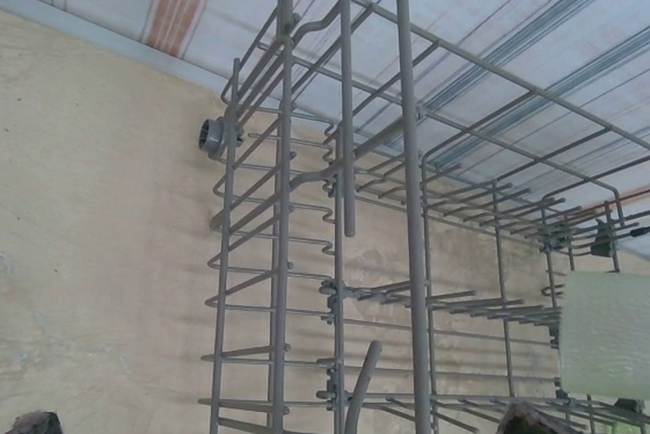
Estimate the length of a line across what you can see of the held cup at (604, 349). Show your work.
Physical span ≈ 7.4 cm
Edge pixels: (604, 273), (604, 396)
Apparent span = 396 - 273 = 123 px
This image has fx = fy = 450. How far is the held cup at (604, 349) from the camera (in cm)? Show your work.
Distance from the camera = focal length × physical span / apparent span = 450 × 7.4 / 123 = 27.1 cm
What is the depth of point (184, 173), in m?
0.39
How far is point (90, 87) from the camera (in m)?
0.36
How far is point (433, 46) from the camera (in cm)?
36.5
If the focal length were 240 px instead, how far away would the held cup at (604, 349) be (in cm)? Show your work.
Distance from the camera = focal length × physical span / apparent span = 240 × 7.4 / 123 = 14.4 cm
